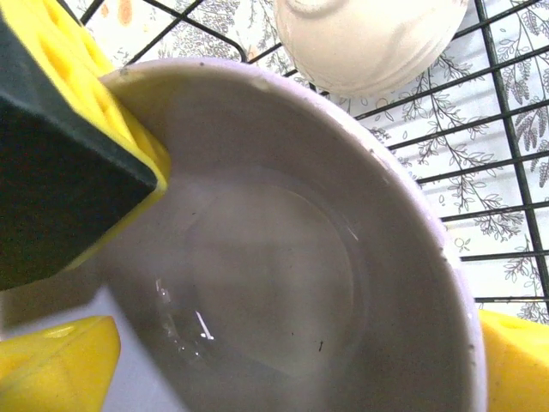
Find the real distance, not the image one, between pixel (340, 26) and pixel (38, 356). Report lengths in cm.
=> The actual distance between pixel (340, 26) and pixel (38, 356) is close to 17.5 cm.
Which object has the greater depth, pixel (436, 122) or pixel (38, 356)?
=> In terms of distance to the camera, between pixel (436, 122) and pixel (38, 356) the larger belongs to pixel (436, 122).
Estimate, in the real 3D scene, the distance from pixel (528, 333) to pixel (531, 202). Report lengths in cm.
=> Measured point to point, pixel (528, 333) and pixel (531, 202) are 15.4 cm apart.
